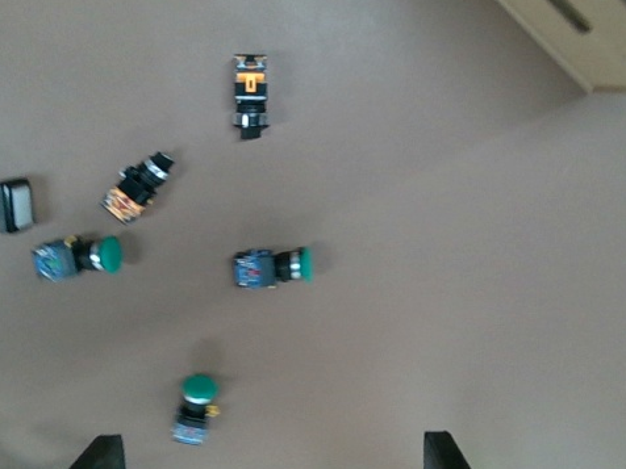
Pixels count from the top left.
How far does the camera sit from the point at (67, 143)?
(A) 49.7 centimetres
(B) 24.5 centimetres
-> (A) 49.7 centimetres
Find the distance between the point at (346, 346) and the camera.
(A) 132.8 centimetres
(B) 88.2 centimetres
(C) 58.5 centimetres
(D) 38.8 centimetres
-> (C) 58.5 centimetres
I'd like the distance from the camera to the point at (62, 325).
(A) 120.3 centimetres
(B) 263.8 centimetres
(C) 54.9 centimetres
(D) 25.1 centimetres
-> (C) 54.9 centimetres
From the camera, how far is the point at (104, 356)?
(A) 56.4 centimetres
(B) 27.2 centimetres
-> (A) 56.4 centimetres
